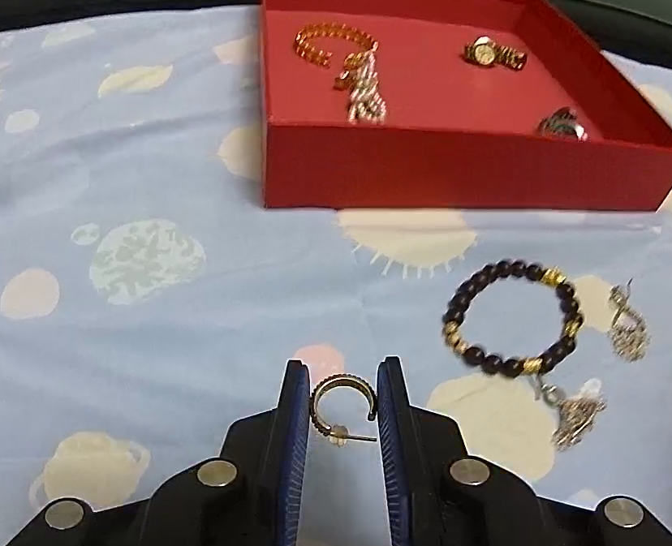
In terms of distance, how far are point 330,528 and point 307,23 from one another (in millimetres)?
347

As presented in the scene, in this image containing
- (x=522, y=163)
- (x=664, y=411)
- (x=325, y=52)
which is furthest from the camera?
(x=325, y=52)

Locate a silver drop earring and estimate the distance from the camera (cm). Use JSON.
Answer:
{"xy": [629, 329], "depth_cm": 20.7}

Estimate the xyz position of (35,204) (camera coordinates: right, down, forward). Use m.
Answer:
(-0.149, -0.033, 0.216)

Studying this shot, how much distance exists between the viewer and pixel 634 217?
0.258 m

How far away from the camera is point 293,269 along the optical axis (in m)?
0.209

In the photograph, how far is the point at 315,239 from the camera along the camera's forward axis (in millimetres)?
220

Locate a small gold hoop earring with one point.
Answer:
(337, 406)

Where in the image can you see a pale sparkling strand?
(365, 98)

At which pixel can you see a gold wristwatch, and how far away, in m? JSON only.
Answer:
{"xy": [495, 56], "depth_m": 0.353}

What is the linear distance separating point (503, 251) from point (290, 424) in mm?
165

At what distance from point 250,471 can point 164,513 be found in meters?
0.019

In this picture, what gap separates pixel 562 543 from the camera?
64mm

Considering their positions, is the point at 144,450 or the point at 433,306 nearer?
the point at 144,450

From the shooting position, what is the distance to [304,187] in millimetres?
219

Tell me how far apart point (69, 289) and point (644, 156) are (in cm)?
28.6

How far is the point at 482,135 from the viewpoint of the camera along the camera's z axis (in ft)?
0.675

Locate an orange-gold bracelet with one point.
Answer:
(333, 41)

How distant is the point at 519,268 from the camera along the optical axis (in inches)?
8.70

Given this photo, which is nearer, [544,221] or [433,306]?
[433,306]

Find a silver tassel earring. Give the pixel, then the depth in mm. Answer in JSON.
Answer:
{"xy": [576, 414], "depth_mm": 178}

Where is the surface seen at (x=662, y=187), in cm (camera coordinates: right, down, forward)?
(19.2, -4.8, 24.8)

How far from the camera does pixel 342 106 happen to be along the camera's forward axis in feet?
0.948
